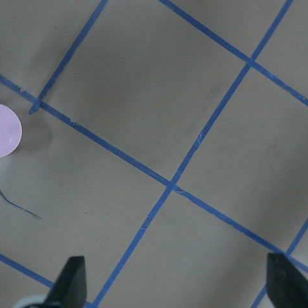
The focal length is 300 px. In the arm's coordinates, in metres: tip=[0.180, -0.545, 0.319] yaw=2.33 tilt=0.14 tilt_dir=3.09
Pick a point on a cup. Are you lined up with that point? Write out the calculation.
Cup: at (3, 131)
Where the gripper would land: (139, 187)
Error right in the picture: about -0.181 m
Error up in the picture: about 0.089 m
Picture right, in the arm's axes = (cos(yaw), sin(yaw)) = (cos(2.33), sin(2.33)) = (-0.688, 0.725)
Picture up, in the arm's axes = (-sin(yaw), cos(yaw)) = (-0.725, -0.688)
Move = error right * picture right + error up * picture up = -0.181 * (-0.688, 0.725) + 0.089 * (-0.725, -0.688) = (0.060, -0.192) m
New position = tip + move = (0.180, -0.545) + (0.060, -0.192) = (0.240, -0.737) m
Distance to move = sqrt(0.060^2 + (-0.192)^2) = 0.201 m
Lined up (within 0.02 m)? 0.201 >= 0.02, so no
